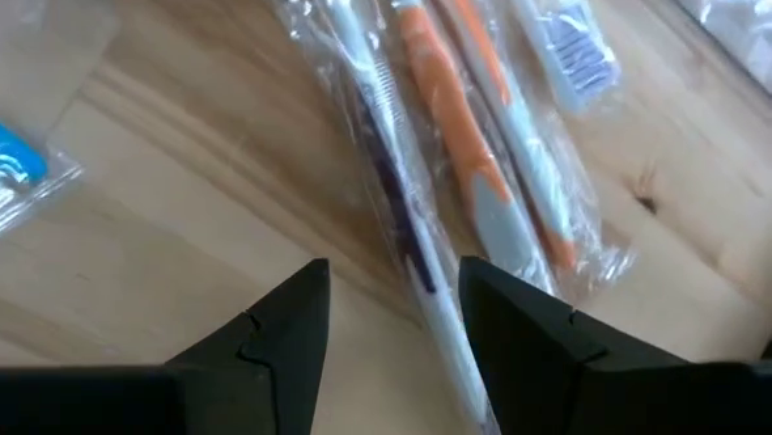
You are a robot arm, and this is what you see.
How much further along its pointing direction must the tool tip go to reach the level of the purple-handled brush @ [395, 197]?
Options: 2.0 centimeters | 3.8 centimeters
2.0 centimeters
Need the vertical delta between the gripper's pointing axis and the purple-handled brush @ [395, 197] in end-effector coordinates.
up 1.3 centimeters
